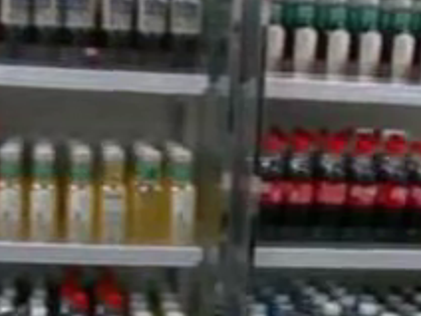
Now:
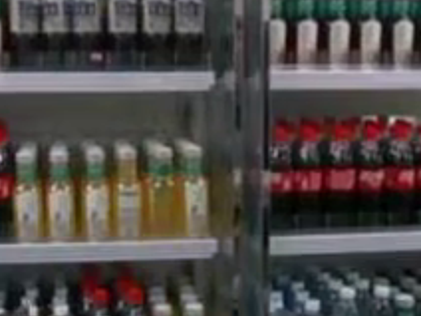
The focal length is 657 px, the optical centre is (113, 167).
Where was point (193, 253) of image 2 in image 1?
[177, 260]
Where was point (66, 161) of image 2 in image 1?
[51, 160]
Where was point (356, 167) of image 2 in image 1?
[348, 181]
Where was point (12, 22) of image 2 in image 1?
[3, 13]
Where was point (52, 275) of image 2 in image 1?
[32, 275]
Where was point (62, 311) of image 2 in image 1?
[39, 313]
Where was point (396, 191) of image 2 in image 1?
[386, 208]
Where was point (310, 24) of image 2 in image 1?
[309, 32]
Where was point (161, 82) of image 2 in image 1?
[153, 83]
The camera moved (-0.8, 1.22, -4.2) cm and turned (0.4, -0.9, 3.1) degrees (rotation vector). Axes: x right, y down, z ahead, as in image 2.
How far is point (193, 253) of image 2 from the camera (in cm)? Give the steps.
Match in image 1: (177, 260)
Lens distortion: small
Without the rotation = (177, 260) rotated by (-0.4, 0.9, -3.1) degrees = (193, 261)
Disparity in y = 261 − 253 = 8 px, too small to triangulate
Estimated depth ≈ 140.2 cm
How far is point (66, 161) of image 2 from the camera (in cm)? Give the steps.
Match in image 1: (51, 160)
Lens distortion: small
Without the rotation = (51, 160) rotated by (-0.4, 0.9, -3.1) degrees = (61, 168)
Disparity in y = 168 − 161 = 7 px, too small to triangulate
Estimated depth ≈ 140.4 cm
